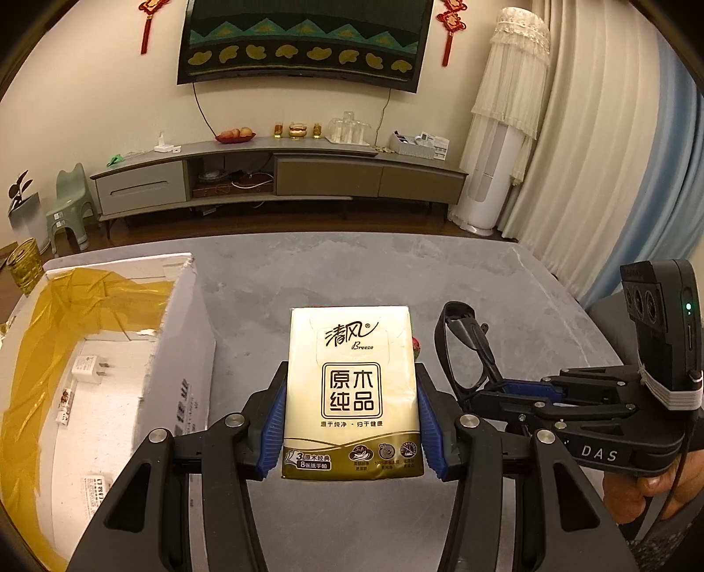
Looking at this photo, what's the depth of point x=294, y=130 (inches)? Roughly 53.4 inches.
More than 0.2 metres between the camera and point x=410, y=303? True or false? True.
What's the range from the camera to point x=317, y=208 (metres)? Close to 1.609 metres.
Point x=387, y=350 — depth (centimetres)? I'd estimate 10.6 centimetres.
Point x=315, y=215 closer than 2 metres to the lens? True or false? True.
